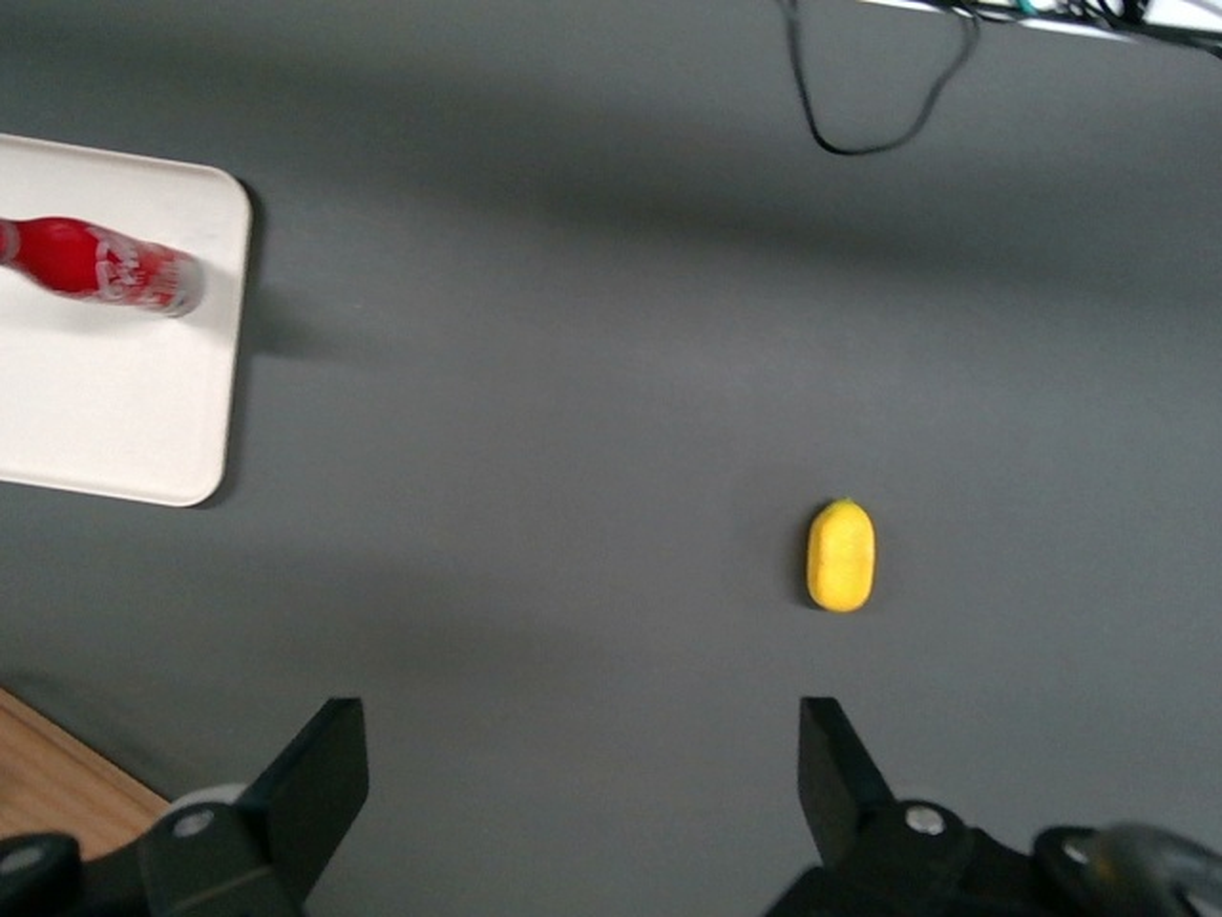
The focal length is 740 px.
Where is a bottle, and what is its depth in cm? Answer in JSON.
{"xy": [79, 258], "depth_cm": 45.9}
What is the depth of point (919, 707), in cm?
60.6
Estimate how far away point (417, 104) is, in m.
0.563
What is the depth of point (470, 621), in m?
0.597
